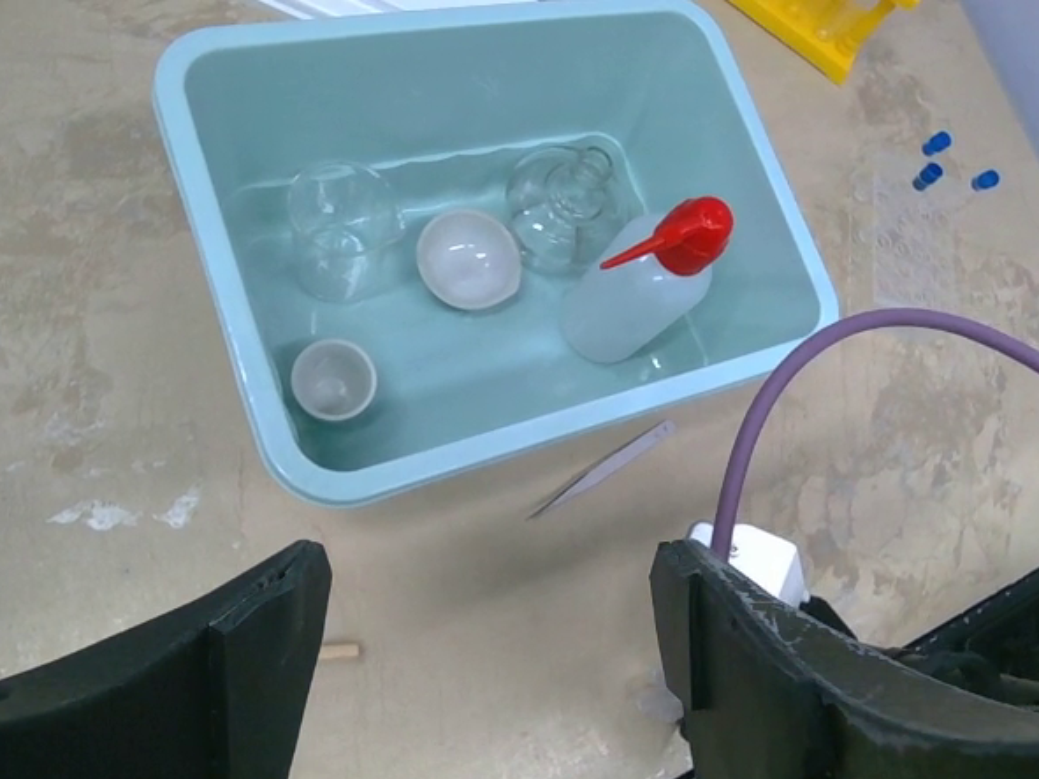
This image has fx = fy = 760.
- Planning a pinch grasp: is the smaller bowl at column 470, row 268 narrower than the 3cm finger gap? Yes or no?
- No
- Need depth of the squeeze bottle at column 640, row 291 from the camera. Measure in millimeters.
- Around 414mm
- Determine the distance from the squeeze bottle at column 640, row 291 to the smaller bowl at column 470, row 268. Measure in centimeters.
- Around 11.7cm
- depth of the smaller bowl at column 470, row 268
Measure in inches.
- Around 18.6in
